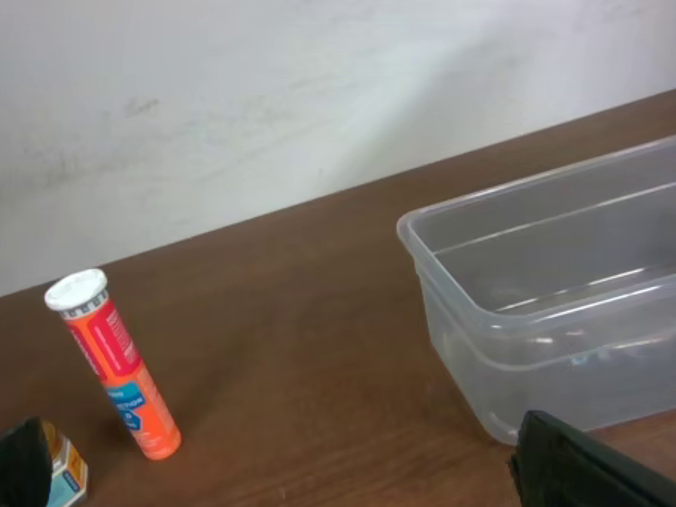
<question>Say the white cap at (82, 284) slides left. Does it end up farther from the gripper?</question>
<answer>Yes</answer>
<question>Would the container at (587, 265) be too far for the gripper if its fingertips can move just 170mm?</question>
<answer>Yes</answer>
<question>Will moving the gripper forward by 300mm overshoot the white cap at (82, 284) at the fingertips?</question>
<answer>Yes</answer>
